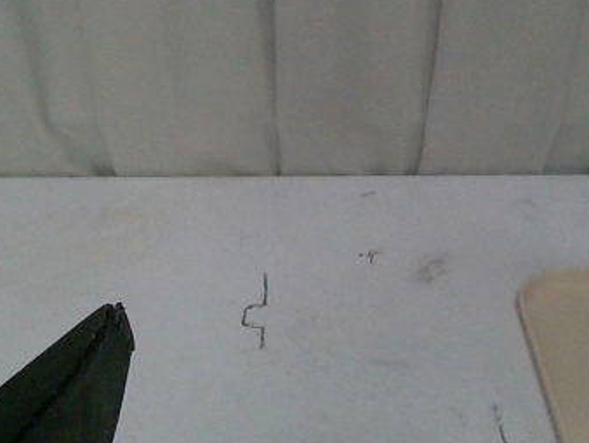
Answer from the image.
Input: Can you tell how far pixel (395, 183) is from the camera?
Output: ~23.9 inches.
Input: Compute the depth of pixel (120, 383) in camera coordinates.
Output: ~4.1 inches.
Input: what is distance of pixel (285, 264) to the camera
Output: ~20.5 inches.
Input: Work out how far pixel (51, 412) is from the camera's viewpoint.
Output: ~3.2 inches.
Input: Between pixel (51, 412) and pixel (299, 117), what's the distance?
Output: ~19.4 inches.
